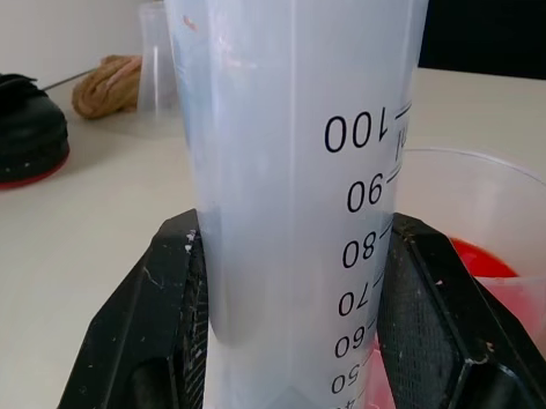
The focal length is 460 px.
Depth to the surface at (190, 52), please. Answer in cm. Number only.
6.3

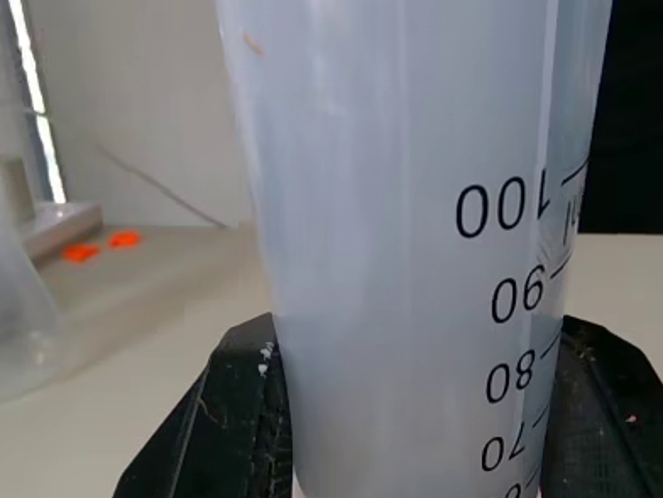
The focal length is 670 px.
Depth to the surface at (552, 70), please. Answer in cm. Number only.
6.3

